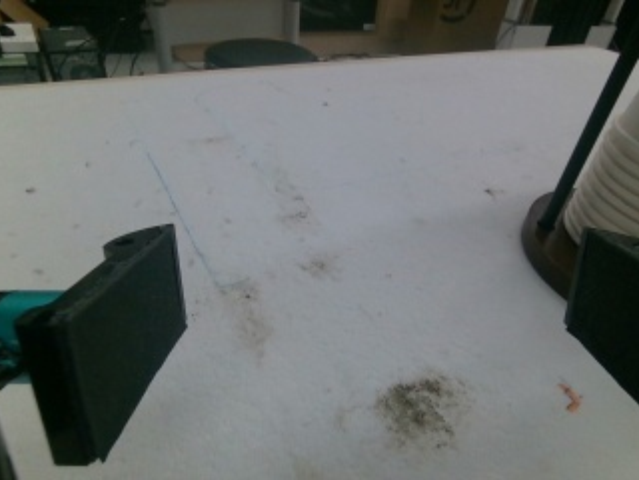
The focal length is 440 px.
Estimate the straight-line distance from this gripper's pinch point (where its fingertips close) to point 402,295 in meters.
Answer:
0.072

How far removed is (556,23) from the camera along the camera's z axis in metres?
2.047

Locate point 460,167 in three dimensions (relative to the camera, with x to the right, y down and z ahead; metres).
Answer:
(0.091, -0.047, 0.276)

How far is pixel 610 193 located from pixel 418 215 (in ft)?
0.287

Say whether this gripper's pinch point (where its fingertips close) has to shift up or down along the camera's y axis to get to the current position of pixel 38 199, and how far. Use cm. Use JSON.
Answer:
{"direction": "up", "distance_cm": 2.7}

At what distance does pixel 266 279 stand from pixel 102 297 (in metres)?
0.114

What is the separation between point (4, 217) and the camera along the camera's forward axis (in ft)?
0.666

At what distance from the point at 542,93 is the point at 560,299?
1.034 feet

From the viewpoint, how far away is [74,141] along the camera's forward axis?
26.4 centimetres

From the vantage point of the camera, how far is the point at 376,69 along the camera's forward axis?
1.421ft

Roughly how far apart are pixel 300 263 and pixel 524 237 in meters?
0.112

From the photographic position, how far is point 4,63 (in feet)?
3.673

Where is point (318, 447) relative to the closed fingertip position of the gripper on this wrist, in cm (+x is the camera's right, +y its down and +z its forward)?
(-1.4, 5.3, 1.4)

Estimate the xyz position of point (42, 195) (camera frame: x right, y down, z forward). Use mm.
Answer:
(-136, -22, 218)

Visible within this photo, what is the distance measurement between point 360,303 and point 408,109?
22.9cm

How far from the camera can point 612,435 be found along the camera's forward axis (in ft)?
0.445

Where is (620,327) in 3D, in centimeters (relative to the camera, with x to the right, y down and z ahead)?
(6.0, 1.7, 8.4)

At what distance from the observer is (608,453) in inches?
5.15

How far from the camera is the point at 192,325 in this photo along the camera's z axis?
0.160 m

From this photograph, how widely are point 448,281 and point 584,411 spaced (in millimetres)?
70

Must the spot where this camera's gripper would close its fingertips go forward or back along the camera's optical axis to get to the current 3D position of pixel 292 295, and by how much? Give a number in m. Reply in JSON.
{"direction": "forward", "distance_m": 0.063}

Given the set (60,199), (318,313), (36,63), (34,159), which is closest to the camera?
(318,313)

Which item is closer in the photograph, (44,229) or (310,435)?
(310,435)

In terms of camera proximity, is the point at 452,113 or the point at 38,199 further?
the point at 452,113

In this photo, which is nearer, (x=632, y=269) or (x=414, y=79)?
(x=632, y=269)

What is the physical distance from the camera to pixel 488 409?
0.141 m

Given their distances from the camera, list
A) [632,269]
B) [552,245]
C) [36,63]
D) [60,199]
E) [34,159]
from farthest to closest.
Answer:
1. [36,63]
2. [34,159]
3. [60,199]
4. [552,245]
5. [632,269]
